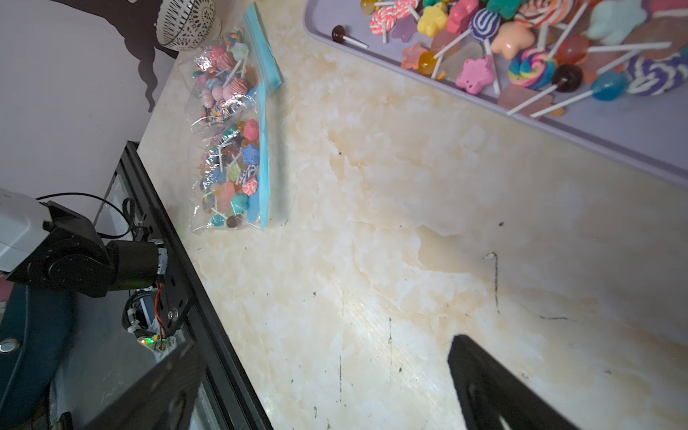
Q: Estimate the camera's range to point [285, 190]. Answer in cm.
A: 27.9
Q: So which is further, point [409, 113] or point [274, 242]?
A: point [274, 242]
Q: What is the distance between the camera and point [579, 17]? Answer in cm.
A: 16.1
Q: Estimate depth: point [68, 270]. Answer in cm.
A: 26.1
Q: Guess how far point [253, 236] is from the lens. Answer in cm.
A: 29.4
